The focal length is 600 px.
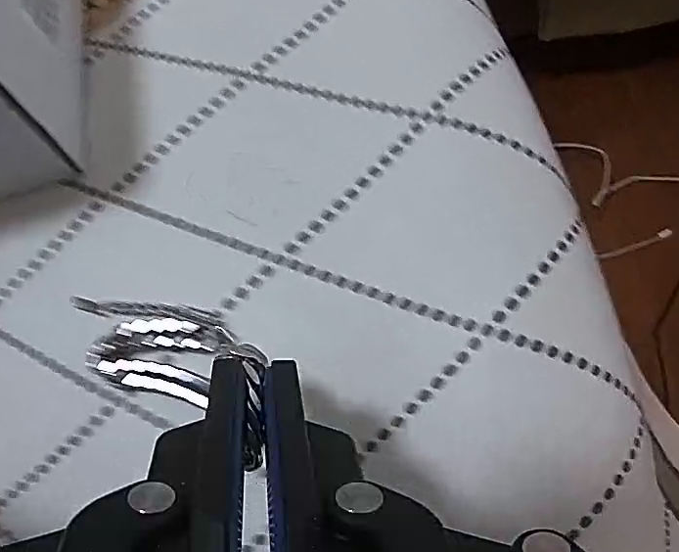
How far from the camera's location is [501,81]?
0.607ft

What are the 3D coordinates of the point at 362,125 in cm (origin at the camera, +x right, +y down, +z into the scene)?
(0.8, -4.7, 18.5)

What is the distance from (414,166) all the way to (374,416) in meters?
0.074

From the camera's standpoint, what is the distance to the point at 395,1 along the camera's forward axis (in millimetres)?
198

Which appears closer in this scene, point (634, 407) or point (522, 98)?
point (634, 407)

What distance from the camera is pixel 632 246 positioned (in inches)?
23.90

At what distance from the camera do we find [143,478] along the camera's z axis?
0.520 ft

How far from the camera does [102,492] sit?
15.8cm

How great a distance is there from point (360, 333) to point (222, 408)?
0.244 feet

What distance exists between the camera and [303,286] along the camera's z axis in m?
0.171

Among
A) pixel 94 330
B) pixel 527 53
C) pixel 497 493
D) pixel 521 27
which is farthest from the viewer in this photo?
pixel 527 53

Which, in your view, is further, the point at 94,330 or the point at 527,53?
the point at 527,53

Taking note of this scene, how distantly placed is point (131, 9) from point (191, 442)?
0.627 ft

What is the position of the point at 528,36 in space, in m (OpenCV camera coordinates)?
(0.246, -0.292, 0.692)

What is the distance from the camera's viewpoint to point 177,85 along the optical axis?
0.198 m

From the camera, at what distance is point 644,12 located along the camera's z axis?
0.582 meters

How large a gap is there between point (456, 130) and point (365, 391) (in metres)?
0.083
